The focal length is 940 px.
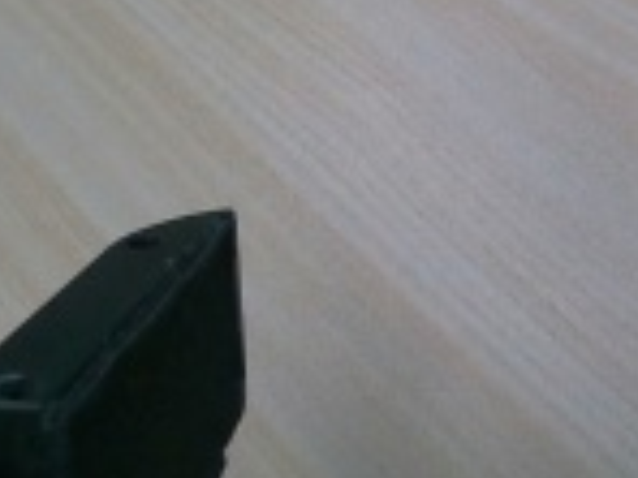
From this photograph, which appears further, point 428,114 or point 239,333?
point 428,114

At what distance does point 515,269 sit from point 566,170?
0.067 ft

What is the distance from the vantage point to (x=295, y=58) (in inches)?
6.86

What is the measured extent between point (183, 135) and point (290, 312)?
0.134ft

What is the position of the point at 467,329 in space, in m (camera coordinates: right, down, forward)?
(0.023, 0.014, 0.141)

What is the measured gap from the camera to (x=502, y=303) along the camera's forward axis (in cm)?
14.2

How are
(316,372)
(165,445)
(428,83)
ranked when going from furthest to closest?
(428,83) → (316,372) → (165,445)

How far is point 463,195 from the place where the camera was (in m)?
0.153

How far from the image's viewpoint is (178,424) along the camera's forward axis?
85mm

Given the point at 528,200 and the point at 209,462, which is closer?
the point at 209,462

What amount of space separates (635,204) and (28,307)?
9.8 cm

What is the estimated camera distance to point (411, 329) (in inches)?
5.65

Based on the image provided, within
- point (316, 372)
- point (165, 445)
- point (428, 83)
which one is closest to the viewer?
point (165, 445)

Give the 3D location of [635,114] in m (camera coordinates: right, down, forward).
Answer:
(0.055, -0.021, 0.154)

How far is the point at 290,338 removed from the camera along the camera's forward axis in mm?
147

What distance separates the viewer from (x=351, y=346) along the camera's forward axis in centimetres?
14.4

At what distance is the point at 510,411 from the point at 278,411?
34mm

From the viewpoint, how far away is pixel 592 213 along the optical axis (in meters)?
0.146

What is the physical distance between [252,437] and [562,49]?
8.5cm

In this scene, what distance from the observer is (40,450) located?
0.221 ft

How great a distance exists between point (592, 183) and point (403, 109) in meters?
0.036

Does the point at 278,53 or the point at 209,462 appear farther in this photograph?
the point at 278,53

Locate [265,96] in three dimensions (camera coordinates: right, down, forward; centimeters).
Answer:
(-0.9, -2.5, 17.1)
